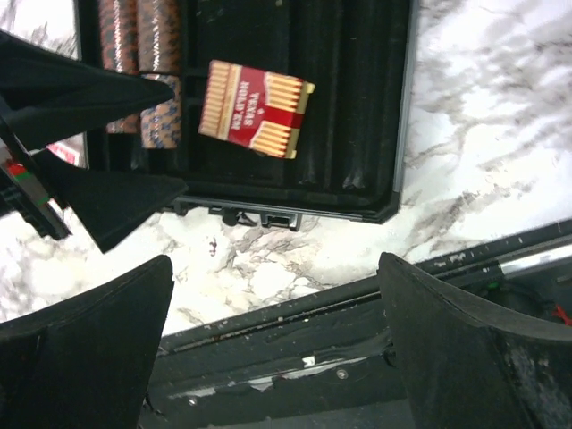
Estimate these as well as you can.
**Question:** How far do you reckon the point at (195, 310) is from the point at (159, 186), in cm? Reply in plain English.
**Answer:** The real-world distance between the point at (195, 310) and the point at (159, 186) is approximately 23.4 cm.

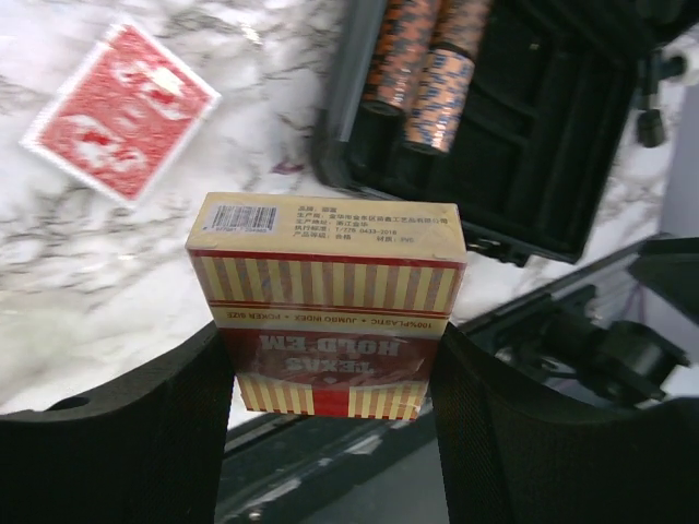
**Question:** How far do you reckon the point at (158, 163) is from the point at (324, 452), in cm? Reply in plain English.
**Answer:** The real-world distance between the point at (158, 163) and the point at (324, 452) is approximately 32.3 cm.

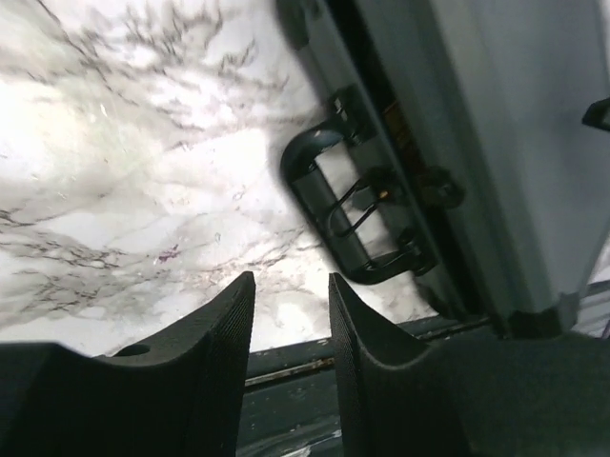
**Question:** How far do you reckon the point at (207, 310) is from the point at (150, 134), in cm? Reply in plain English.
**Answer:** The real-world distance between the point at (207, 310) and the point at (150, 134) is approximately 15.6 cm.

